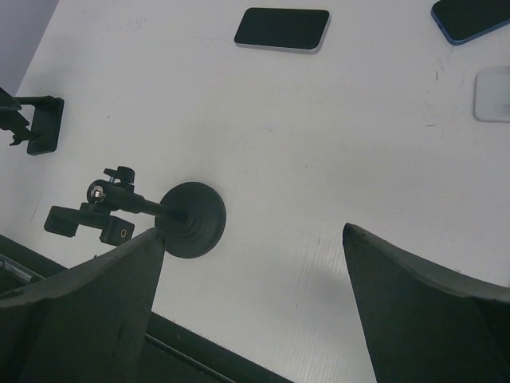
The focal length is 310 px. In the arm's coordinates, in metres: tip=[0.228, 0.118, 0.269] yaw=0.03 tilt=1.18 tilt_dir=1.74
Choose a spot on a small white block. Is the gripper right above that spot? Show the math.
Small white block: pixel (493, 95)
Going straight down, the gripper lands at: (321, 264)
Gap right in the image ≈ 0.211 m
Gap up in the image ≈ 0.187 m
Image right, in the arm's axes = (cos(yaw), sin(yaw)) = (cos(0.03), sin(0.03)) = (1.000, 0.030)
Image up, in the arm's axes = (-sin(yaw), cos(yaw)) = (-0.030, 1.000)
Move = gap right × image right + gap up × image up = 0.211 × (1.000, 0.030) + 0.187 × (-0.030, 1.000) = (0.205, 0.193) m
New position = tip + move = (0.228, 0.118) + (0.205, 0.193) = (0.433, 0.311) m
Distance to move = √(0.205² + 0.193²) = 0.282 m
Lined up (within 0.02 m)? 0.282 ≥ 0.02, so no
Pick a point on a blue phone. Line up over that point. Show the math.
Blue phone: pixel (470, 17)
Going straight down, the gripper lands at: (321, 264)
Gap right in the image ≈ 0.204 m
Gap up in the image ≈ 0.297 m
Image right, in the arm's axes = (cos(yaw), sin(yaw)) = (cos(0.03), sin(0.03)) = (1.000, 0.030)
Image up, in the arm's axes = (-sin(yaw), cos(yaw)) = (-0.030, 1.000)
Move = gap right × image right + gap up × image up = 0.204 × (1.000, 0.030) + 0.297 × (-0.030, 1.000) = (0.195, 0.303) m
New position = tip + move = (0.228, 0.118) + (0.195, 0.303) = (0.423, 0.421) m
Distance to move = √(0.195² + 0.303²) = 0.360 m
Lined up already (within 0.02 m)? 0.360 ≥ 0.02, so no
